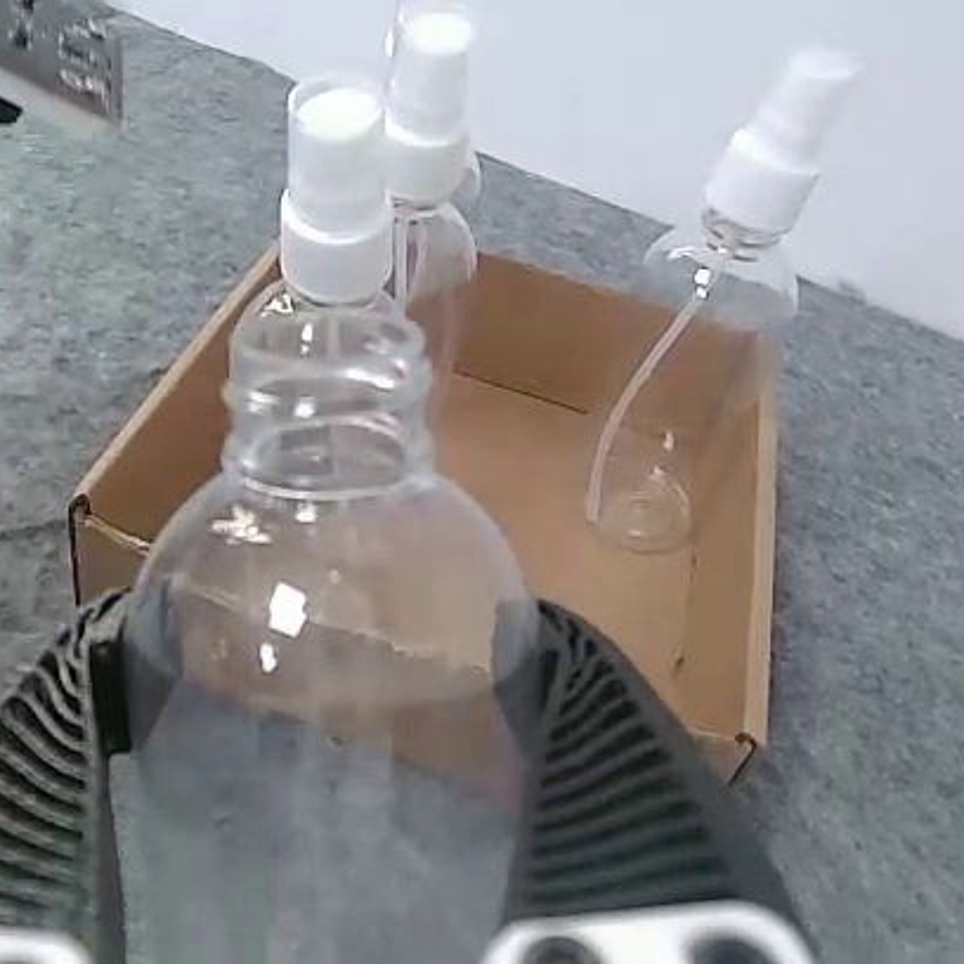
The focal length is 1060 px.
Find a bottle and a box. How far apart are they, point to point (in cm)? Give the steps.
Bottle: at (717, 279), depth: about 27.7 cm
Box: at (691, 610), depth: about 30.3 cm
Difference across the image: about 9.1 cm
Depth difference = 30.3 - 27.7 = 2.6 cm
Straight-line distance = sqrt(difference across the image^2 + depth difference^2) = sqrt(9.1^2 + 2.6^2) = 9.5 cm
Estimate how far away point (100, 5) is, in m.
0.57
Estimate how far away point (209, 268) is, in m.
0.41
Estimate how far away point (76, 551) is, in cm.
26.7
